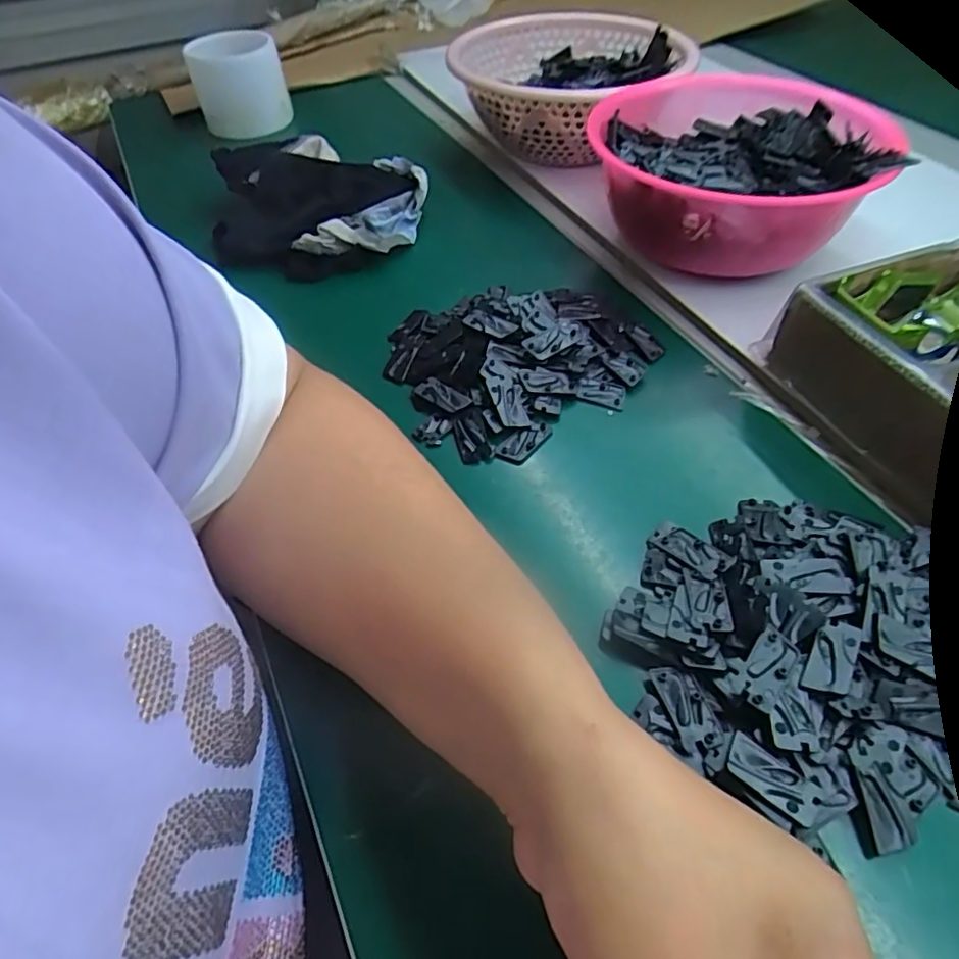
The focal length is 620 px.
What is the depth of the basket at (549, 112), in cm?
55.6
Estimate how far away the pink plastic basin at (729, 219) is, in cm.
43.3
